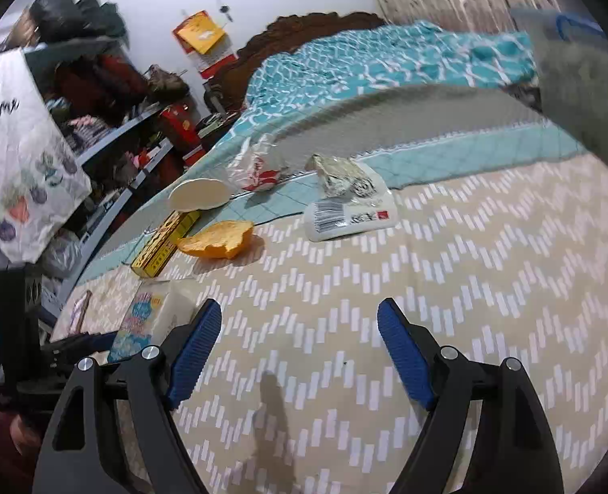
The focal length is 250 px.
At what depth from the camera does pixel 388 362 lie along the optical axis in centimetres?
11.4

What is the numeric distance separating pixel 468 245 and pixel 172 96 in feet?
7.75

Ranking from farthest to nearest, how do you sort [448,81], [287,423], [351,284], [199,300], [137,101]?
[137,101], [448,81], [199,300], [351,284], [287,423]

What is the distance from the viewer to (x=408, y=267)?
0.488 ft

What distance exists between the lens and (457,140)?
0.23 m

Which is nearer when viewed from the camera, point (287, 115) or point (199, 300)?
point (199, 300)

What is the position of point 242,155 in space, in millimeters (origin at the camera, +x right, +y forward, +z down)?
(-76, 289, -114)

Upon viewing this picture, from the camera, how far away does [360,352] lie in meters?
0.12

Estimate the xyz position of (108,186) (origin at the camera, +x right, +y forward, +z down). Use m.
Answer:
(-1.188, 1.131, -0.362)

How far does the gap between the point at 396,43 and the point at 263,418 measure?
181.3cm

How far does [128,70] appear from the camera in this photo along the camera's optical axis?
3.872ft

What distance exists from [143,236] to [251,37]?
2.17m

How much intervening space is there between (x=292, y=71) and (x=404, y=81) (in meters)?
1.39

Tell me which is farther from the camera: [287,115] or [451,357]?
[287,115]

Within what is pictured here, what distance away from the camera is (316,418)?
0.353 ft

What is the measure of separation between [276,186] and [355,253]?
17.2 cm

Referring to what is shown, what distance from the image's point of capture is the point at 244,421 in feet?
0.39

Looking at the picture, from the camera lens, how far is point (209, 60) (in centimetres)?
166.4

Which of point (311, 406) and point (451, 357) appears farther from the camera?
point (311, 406)

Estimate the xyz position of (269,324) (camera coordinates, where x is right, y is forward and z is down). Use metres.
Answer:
(-0.024, 0.164, 0.054)

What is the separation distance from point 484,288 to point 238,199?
309mm

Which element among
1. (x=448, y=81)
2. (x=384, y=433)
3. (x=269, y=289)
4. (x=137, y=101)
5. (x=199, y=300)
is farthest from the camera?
(x=137, y=101)

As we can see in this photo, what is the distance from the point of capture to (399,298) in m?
0.14
